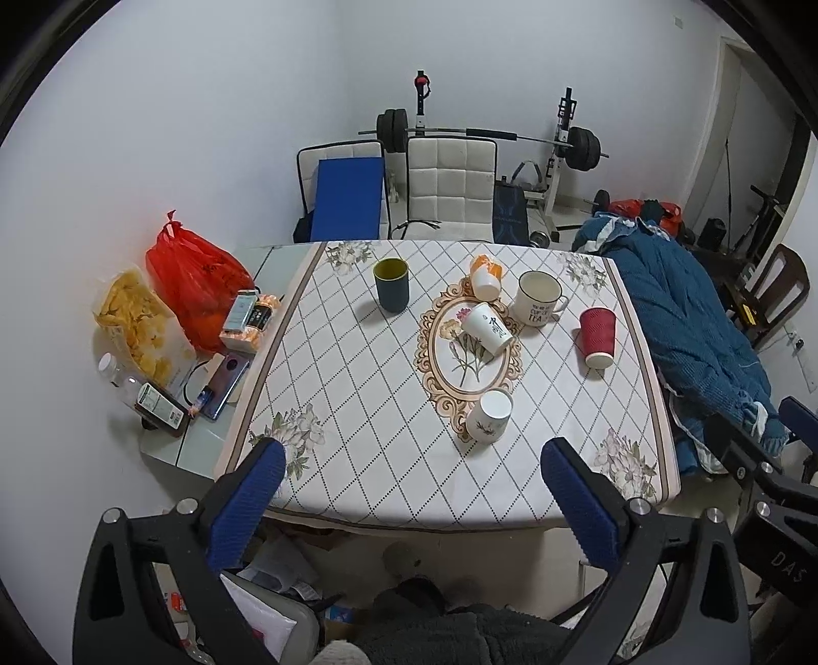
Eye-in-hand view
1. Would the white mug have to move leftward in the picture to reach its centre?
a. yes b. no
a
2. Once the photo is flipped top to bottom, which side of the frame holds the white mug, right or left?
a. right b. left
a
